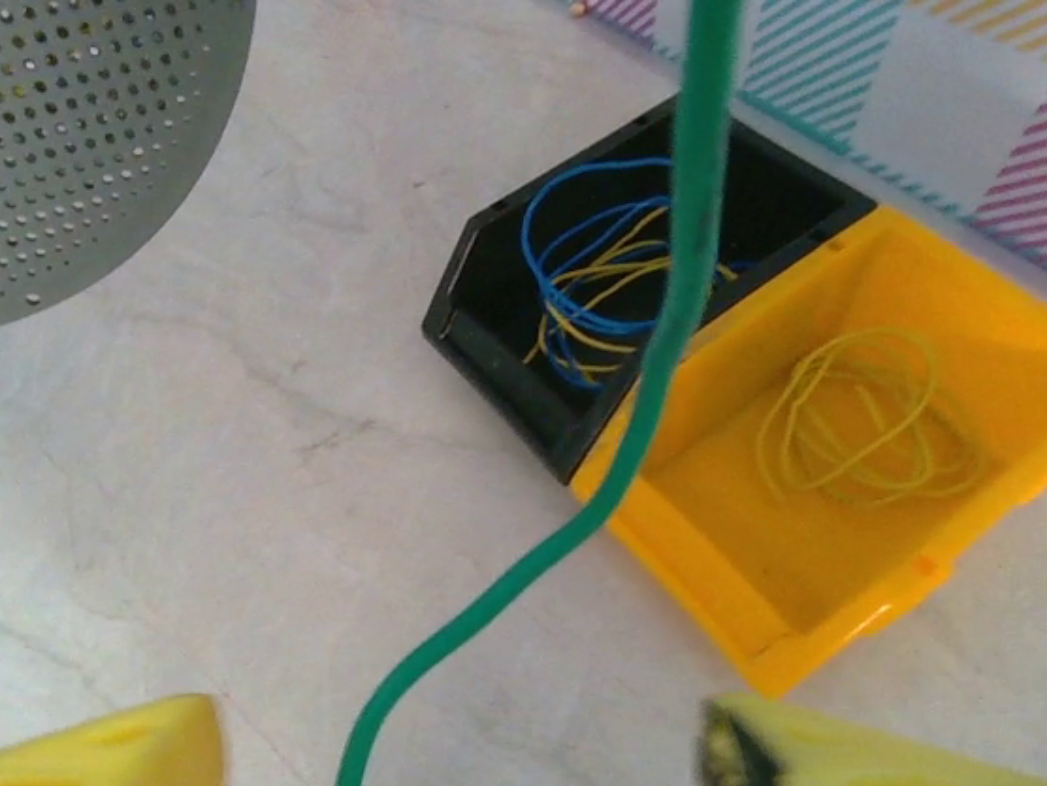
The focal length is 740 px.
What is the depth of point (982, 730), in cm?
28.6
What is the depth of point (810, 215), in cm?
34.5
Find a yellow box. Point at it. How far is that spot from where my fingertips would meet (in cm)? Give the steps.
Where the fingertips would meet: pixel (462, 734), depth: about 9.3 cm
Yellow box: pixel (801, 573), depth: about 32.4 cm
Forward = object depth - fingertip depth = 32.4 - 9.3 = 23.1 cm
Right of the fingertips: about 15.3 cm
Down from the fingertips: about 1.7 cm
Total distance = sqrt(forward^2 + right^2 + down^2) = sqrt(23.1^2 + 15.3^2 + 1.7^2) = 27.8 cm
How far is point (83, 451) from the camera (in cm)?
42.2
